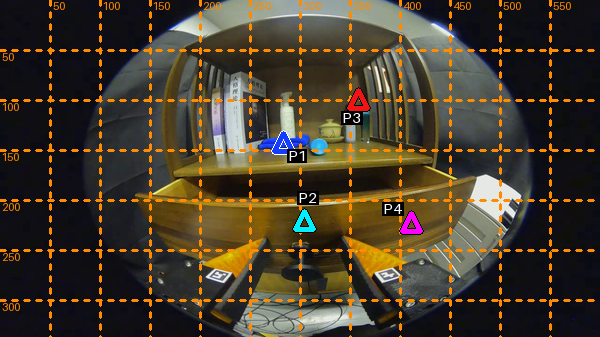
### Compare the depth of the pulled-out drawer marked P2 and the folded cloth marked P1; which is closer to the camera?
That would be the pulled-out drawer.

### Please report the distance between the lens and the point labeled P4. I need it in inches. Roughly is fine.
Somewhere near 5 inches.

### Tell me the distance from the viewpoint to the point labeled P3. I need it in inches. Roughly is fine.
20 inches.

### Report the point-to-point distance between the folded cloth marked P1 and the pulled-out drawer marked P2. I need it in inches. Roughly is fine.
Close to 13 inches.

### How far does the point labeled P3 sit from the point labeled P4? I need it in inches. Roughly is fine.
Approximately 21 inches.

